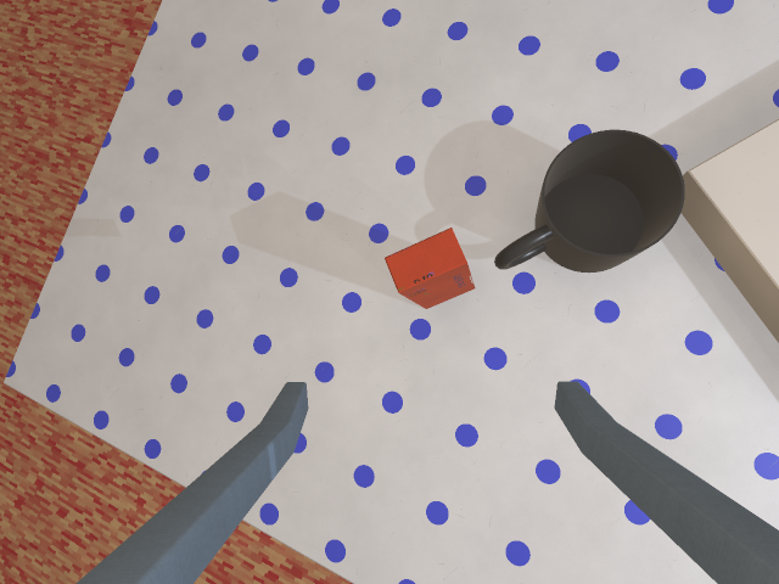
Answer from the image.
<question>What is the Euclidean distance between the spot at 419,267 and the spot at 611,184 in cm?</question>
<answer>17.7</answer>
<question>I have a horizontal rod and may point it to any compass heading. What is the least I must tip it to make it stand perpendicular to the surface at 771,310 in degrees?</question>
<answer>0</answer>
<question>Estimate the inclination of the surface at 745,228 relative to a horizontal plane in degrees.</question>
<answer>0</answer>
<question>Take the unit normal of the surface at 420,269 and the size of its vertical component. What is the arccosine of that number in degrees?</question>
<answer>0</answer>
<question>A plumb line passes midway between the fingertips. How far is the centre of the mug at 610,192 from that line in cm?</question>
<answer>13.6</answer>
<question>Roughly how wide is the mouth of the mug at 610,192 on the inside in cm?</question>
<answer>7.4</answer>
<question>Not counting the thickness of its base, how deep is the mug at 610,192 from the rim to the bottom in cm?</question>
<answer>6.3</answer>
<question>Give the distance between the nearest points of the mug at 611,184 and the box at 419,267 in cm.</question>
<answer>1.8</answer>
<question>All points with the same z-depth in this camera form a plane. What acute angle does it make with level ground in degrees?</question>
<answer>15</answer>
